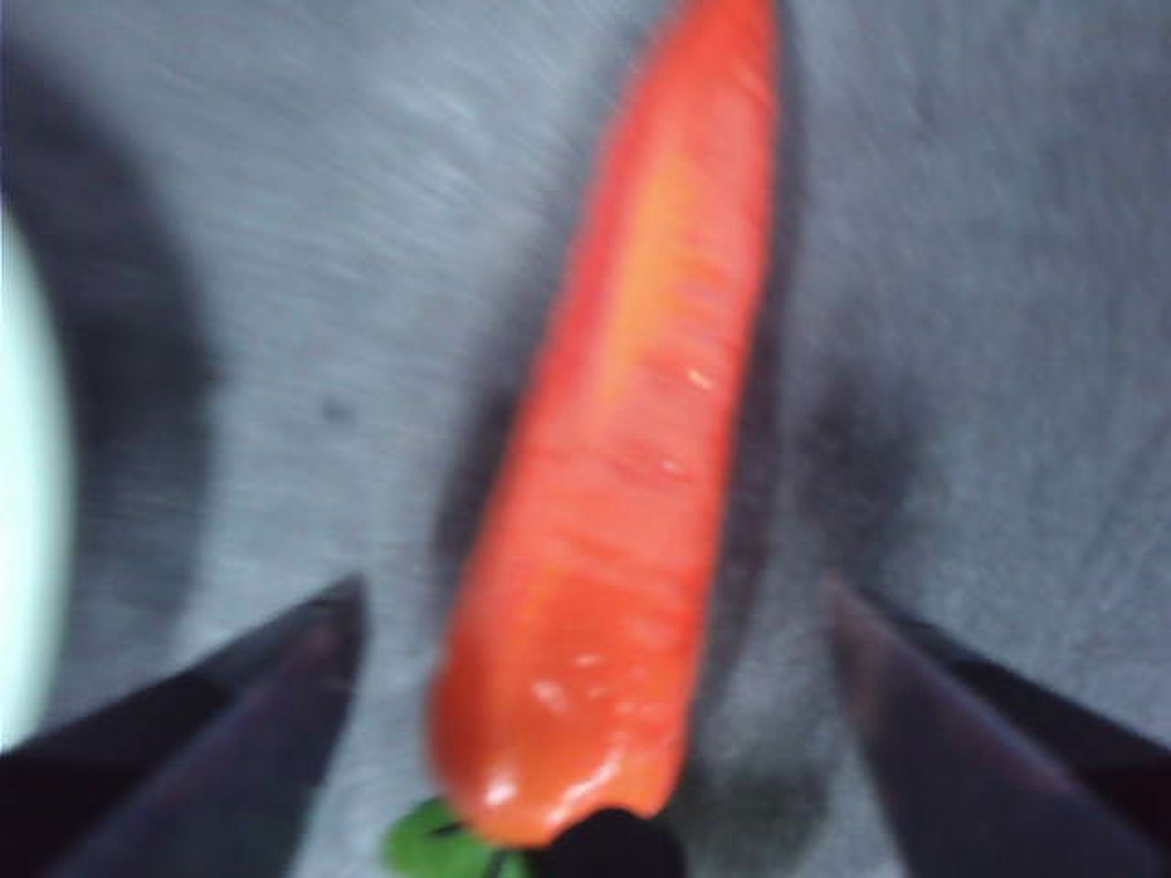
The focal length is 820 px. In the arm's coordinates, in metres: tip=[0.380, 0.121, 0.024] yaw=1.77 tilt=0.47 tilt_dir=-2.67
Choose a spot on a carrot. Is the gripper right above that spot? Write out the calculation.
Carrot: at (612, 476)
Where the gripper would land: (599, 595)
Error right in the picture ≈ 0.004 m
Error up in the picture ≈ 0.019 m
Picture right, in the arm's axes = (cos(yaw), sin(yaw)) = (cos(1.77), sin(1.77)) = (-0.198, 0.980)
Picture up, in the arm's axes = (-sin(yaw), cos(yaw)) = (-0.980, -0.198)
Move = error right * picture right + error up * picture up = 0.004 * (-0.198, 0.980) + 0.019 * (-0.980, -0.198) = (-0.019, 0.000) m
New position = tip + move = (0.380, 0.121) + (-0.019, 0.000) = (0.361, 0.121) m
Distance to move = sqrt((-0.019)^2 + 0.000^2) = 0.019 m
Lined up (within 0.02 m)? 0.019 < 0.02, so yes
